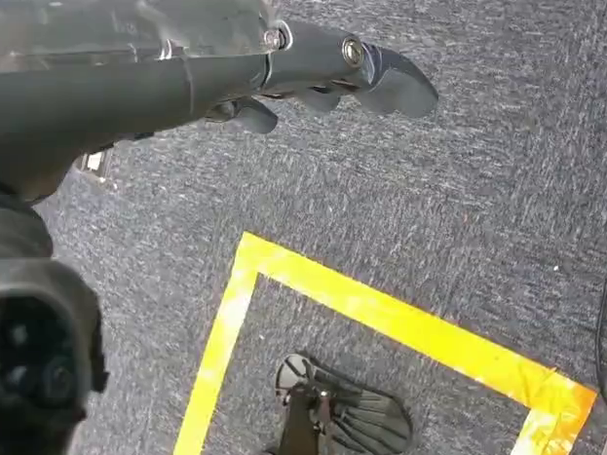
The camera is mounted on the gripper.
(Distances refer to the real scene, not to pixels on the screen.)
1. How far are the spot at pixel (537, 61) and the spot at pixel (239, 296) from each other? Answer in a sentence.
From the spot at pixel (537, 61) to the spot at pixel (239, 296) it is 53.0 cm.
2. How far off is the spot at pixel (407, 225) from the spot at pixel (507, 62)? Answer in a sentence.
Measured point to point, the spot at pixel (507, 62) and the spot at pixel (407, 225) are 24.4 cm apart.
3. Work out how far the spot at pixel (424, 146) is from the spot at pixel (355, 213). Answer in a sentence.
The Euclidean distance from the spot at pixel (424, 146) to the spot at pixel (355, 213) measures 13.2 cm.
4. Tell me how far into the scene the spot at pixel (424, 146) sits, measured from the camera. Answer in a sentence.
The spot at pixel (424, 146) appears at a camera distance of 56.1 cm.
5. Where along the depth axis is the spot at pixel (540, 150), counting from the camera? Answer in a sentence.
The depth of the spot at pixel (540, 150) is 49.8 cm.
